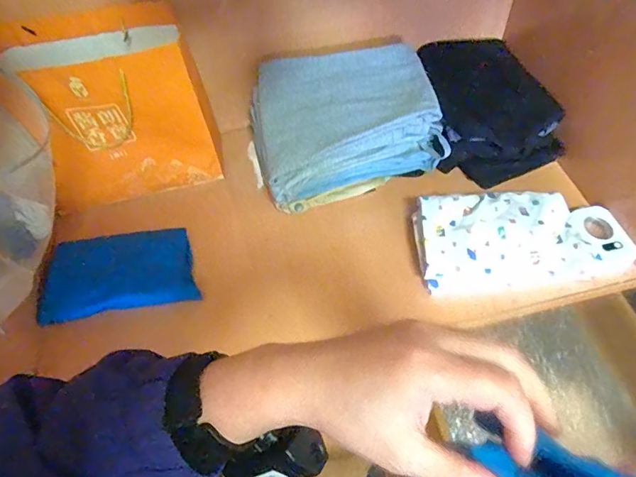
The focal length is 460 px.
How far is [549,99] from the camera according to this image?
829 mm

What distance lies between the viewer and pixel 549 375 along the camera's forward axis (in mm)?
901

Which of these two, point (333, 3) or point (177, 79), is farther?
point (333, 3)

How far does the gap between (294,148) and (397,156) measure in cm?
18.7

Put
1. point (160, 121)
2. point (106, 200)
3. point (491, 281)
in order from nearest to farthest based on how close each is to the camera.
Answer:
point (491, 281) → point (160, 121) → point (106, 200)

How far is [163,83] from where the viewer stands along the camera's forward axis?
73.1cm

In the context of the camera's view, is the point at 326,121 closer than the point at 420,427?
No

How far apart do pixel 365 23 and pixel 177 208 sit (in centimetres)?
52.2

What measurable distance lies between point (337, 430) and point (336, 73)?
2.482ft

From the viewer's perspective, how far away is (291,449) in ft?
0.937

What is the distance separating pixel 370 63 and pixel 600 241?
0.505 m

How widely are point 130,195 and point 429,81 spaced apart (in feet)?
1.977

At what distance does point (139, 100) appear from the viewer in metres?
0.748

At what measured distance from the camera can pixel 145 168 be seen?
2.809ft

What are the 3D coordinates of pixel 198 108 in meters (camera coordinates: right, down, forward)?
(-0.206, -0.223, 0.797)

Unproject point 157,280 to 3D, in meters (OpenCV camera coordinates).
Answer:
(-0.264, 0.070, 0.763)

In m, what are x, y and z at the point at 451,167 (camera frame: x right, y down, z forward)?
(0.249, -0.132, 0.865)

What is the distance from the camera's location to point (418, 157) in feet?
2.738

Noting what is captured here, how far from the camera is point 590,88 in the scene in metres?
0.801

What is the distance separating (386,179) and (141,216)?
1.573 feet

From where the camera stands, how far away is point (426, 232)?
2.411 ft

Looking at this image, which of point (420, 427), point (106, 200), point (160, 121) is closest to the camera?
point (420, 427)

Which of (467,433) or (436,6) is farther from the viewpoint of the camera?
(436,6)
